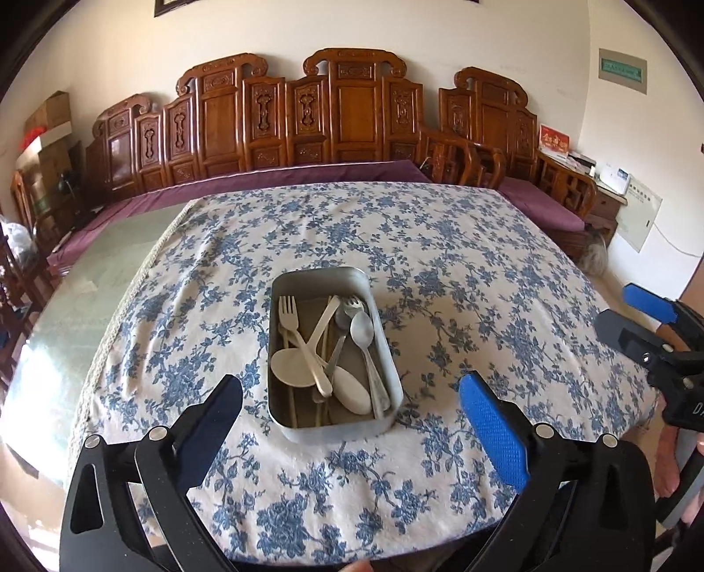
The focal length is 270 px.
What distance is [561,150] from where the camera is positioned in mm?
1194

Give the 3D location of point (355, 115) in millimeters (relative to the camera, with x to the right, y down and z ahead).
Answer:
(19, -925, 1131)

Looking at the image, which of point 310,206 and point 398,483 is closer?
point 398,483

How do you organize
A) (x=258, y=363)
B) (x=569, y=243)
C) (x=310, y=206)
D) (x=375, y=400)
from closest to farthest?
(x=375, y=400) → (x=258, y=363) → (x=310, y=206) → (x=569, y=243)

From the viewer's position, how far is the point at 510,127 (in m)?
1.165

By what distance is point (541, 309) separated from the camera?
382mm

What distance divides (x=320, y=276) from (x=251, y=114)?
4.050 ft

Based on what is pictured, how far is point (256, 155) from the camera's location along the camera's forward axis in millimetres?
1183

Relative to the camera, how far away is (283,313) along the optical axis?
1.103 ft

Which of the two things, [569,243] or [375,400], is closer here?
[375,400]

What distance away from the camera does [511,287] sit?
0.423 meters

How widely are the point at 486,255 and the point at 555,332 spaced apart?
207 mm

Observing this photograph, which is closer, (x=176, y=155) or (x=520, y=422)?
(x=520, y=422)

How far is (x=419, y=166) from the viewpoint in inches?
47.83

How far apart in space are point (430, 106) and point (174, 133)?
1.410 metres

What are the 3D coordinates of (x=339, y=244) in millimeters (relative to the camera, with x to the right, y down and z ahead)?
(-21, -100, 490)

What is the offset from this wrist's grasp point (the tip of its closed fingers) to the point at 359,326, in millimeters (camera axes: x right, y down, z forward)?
(9, -3, 191)

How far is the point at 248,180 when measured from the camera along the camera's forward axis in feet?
3.518

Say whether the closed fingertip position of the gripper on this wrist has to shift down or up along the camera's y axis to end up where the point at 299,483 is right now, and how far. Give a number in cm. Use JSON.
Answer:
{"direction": "down", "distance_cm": 14.1}

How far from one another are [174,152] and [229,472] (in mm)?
1563

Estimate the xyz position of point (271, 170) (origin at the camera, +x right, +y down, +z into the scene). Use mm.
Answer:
(-385, -617, 1155)

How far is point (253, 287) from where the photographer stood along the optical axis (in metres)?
0.408

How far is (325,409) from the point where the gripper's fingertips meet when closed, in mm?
164

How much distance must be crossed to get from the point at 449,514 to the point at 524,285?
1.317 ft

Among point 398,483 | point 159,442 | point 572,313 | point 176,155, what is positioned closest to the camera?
point 159,442

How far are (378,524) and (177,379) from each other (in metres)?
0.287

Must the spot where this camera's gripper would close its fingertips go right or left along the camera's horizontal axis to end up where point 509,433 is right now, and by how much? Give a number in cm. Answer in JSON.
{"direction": "right", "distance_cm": 5.2}
